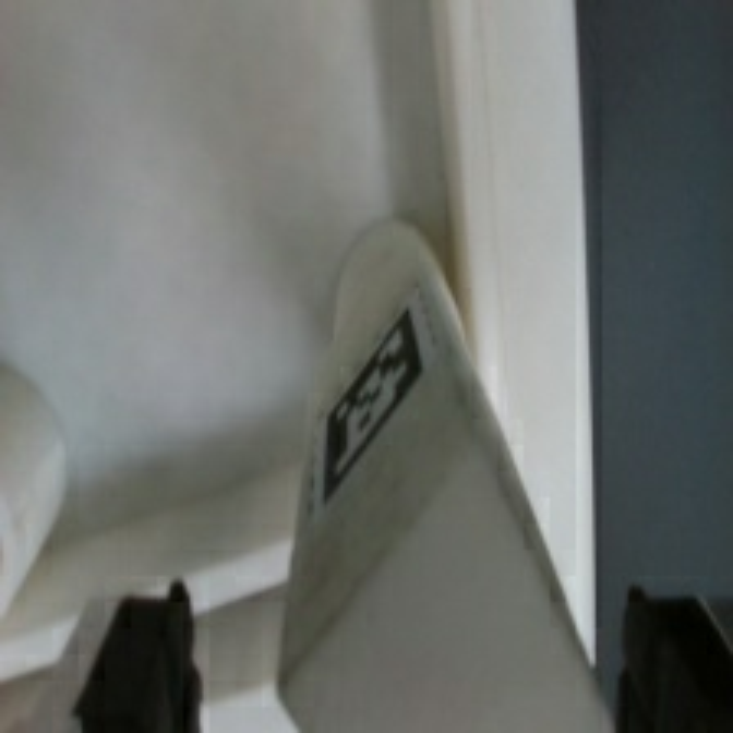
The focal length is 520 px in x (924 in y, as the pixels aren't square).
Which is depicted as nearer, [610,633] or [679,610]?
[679,610]

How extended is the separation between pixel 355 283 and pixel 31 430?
0.089 metres

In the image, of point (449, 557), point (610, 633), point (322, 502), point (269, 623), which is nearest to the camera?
point (449, 557)

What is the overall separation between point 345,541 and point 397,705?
1.3cm

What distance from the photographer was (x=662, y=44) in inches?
5.56

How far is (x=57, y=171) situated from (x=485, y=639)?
0.128m

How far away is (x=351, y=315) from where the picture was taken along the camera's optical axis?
12.4cm

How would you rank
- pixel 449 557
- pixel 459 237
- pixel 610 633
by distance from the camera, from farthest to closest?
pixel 610 633
pixel 459 237
pixel 449 557

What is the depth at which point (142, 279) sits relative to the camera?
14.0 cm

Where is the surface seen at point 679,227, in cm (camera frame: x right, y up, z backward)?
(9.0, 2.2, -15.1)

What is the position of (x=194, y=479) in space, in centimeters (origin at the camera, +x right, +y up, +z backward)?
(-5.2, -2.0, -15.1)

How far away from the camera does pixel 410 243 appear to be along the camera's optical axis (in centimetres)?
12.9

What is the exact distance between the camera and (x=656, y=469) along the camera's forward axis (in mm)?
166

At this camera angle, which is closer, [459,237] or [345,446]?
[345,446]

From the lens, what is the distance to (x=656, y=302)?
6.12 inches

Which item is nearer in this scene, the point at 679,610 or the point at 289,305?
the point at 679,610

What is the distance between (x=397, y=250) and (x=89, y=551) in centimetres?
10.1

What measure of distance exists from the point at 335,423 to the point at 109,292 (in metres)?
0.080

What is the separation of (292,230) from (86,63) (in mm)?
55

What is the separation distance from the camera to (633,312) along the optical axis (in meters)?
0.155

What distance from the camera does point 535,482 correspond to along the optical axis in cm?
13.1

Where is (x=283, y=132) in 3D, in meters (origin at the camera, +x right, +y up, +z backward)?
(-0.023, 0.034, -0.135)

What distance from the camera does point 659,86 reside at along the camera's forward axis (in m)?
0.143
